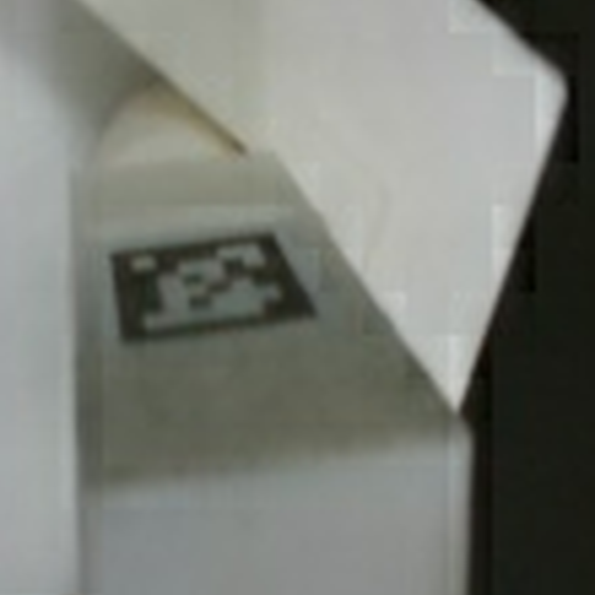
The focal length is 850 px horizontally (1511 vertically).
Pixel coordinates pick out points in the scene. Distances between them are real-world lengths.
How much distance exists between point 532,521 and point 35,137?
0.107 m

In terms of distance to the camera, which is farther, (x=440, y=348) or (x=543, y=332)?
(x=543, y=332)

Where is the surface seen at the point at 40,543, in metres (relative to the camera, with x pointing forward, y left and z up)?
(0.164, 0.050, -0.027)

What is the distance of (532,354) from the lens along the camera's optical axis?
17.4 cm

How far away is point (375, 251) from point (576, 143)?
0.170ft

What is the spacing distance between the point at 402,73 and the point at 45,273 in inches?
2.71

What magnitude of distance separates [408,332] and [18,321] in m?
0.072

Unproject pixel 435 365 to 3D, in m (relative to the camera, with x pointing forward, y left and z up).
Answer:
(0.141, -0.022, -0.006)

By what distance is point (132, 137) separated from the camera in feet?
0.446

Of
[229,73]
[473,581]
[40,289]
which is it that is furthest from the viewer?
[473,581]

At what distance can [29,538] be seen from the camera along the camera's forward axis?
0.536 feet

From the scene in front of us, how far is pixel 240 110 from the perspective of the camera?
0.425 ft

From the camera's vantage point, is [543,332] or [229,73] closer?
[229,73]

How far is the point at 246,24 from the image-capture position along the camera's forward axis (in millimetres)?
127

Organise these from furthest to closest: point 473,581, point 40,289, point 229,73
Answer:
point 473,581, point 40,289, point 229,73

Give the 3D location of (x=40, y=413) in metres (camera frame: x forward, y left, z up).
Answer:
(0.160, 0.049, -0.013)

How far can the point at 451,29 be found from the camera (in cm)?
13.2

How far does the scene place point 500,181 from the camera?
13.7 centimetres

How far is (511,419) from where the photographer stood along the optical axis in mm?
176

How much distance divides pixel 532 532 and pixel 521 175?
0.192 ft

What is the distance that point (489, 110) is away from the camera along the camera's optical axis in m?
0.135
